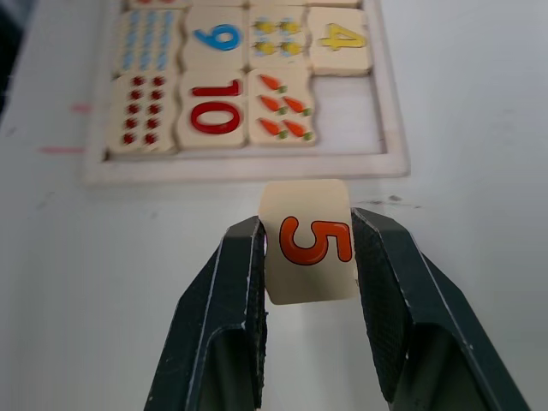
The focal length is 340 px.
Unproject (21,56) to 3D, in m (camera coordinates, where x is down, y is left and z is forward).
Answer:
(-0.066, 0.116, 0.152)

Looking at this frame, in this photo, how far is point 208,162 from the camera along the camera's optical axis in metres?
0.134

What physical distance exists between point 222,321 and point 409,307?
0.034m

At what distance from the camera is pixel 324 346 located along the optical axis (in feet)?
0.381

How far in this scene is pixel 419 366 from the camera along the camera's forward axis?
0.062 metres

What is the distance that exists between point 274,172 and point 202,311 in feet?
0.260

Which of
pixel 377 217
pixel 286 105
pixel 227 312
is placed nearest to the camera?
pixel 227 312

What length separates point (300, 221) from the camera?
0.099 m

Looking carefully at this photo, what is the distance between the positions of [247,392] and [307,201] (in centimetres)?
5.4

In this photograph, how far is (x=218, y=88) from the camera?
14.2 centimetres

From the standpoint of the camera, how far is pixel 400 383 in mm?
66

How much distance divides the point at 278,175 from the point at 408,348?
3.35 inches

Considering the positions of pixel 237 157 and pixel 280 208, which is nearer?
pixel 280 208

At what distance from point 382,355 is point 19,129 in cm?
16.1

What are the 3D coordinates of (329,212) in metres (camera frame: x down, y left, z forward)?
(0.003, -0.016, 0.099)

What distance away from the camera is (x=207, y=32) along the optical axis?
151 millimetres

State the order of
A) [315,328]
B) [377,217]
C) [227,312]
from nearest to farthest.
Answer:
[227,312] < [377,217] < [315,328]

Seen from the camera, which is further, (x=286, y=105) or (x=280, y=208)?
(x=286, y=105)

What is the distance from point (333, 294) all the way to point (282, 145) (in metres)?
0.066

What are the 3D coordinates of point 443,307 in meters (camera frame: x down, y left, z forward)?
(0.019, -0.031, 0.062)

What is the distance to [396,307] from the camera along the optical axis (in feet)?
0.215

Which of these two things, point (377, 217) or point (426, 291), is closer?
point (426, 291)

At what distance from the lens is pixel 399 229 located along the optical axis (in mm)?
82
